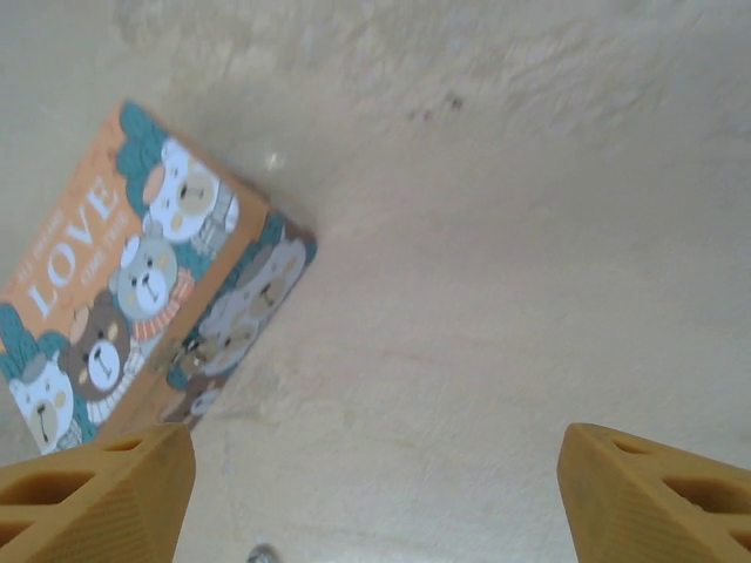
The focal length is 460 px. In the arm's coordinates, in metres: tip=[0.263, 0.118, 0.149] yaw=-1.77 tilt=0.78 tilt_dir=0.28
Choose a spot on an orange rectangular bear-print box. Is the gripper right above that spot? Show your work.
Orange rectangular bear-print box: pixel (128, 293)
Going straight down, the gripper lands at: (501, 404)
Error right in the image ≈ -0.169 m
Error up in the image ≈ 0.054 m
Image right, in the arm's axes = (cos(yaw), sin(yaw)) = (cos(-1.77), sin(-1.77)) = (-0.198, -0.980)
Image up, in the arm's axes = (-sin(yaw), cos(yaw)) = (0.980, -0.198)
Move = error right × image right + error up × image up = -0.169 × (-0.198, -0.980) + 0.054 × (0.980, -0.198) = (0.086, 0.155) m
Target = tip + move = (0.263, 0.118) + (0.086, 0.155) = (0.349, 0.273) m
Distance to move = √(0.086² + 0.155²) = 0.177 m
Lined up (within 0.02 m)? 0.177 ≥ 0.02, so no
